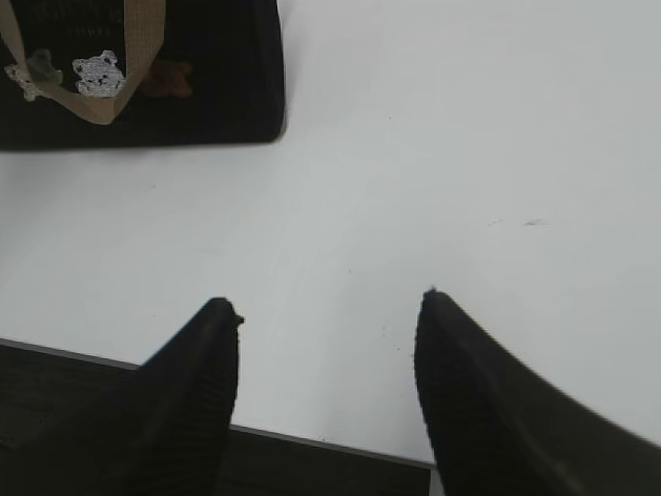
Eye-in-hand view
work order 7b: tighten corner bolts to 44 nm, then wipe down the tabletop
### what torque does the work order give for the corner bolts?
44 nm

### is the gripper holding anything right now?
no, nothing

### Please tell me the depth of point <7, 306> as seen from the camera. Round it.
about 0.37 meters

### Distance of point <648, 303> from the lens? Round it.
about 0.36 meters

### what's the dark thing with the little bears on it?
it looks like a black bag with a tan handle.

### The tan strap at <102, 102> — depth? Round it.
about 0.38 meters

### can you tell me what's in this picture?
a mostly bare white tabletop with a black bear-decorated bag at the top left and two dark gripper fingers at the bottom.

